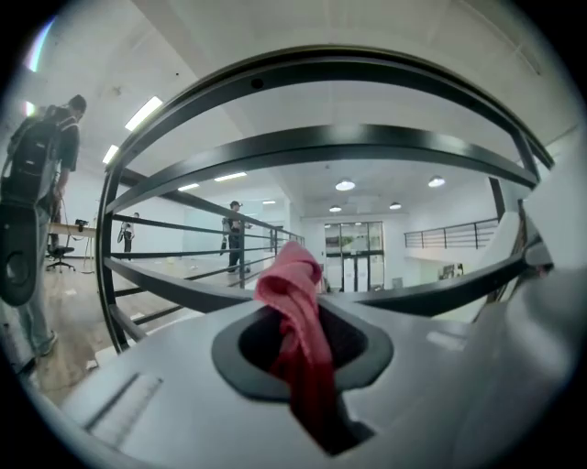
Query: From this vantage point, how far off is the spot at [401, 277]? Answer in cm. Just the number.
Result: 629.8
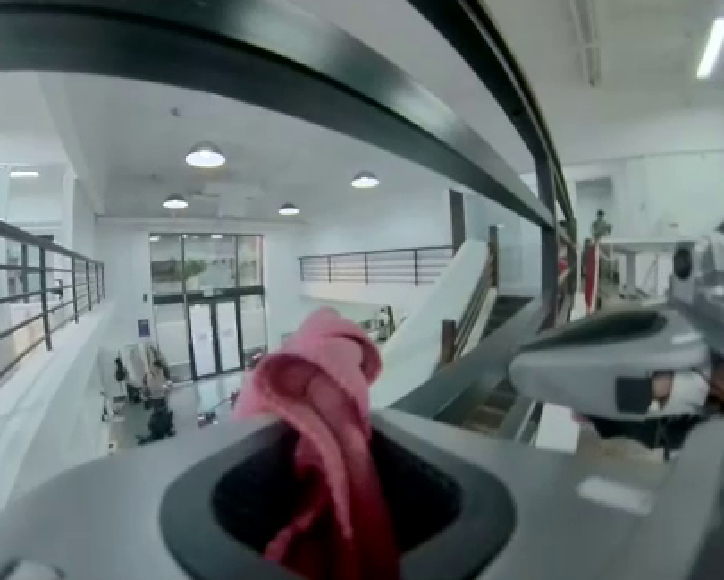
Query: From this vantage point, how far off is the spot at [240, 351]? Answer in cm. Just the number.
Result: 752.6
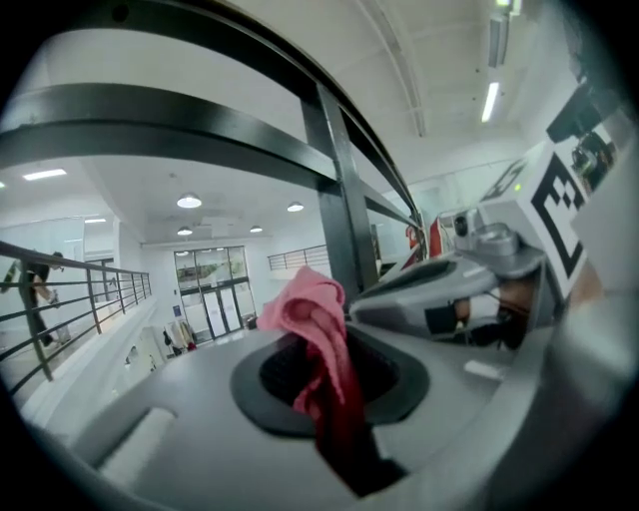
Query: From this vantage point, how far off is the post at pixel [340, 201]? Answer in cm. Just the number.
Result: 15.6
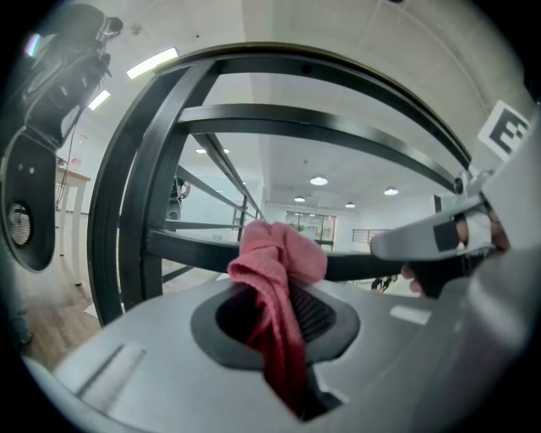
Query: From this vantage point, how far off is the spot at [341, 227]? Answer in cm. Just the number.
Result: 755.5
